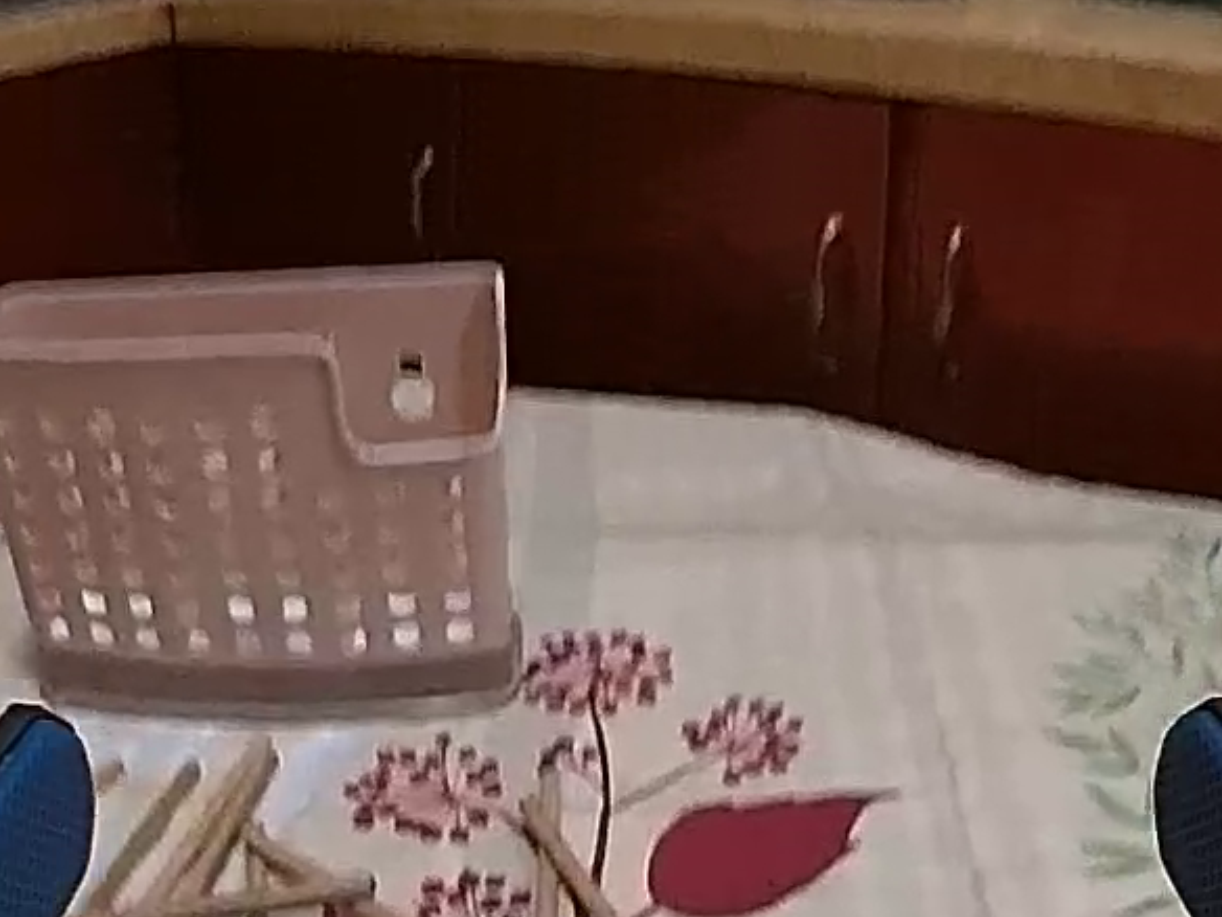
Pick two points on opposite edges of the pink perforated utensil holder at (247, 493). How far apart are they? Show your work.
True span: about 15.6 cm
Opposite edges: (228, 276), (248, 709)
Span in pixels = sqrt((248 - 228)^2 + (709 - 276)^2) = 433 px
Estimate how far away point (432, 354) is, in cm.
45.7
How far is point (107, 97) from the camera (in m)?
1.101
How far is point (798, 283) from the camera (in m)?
0.839
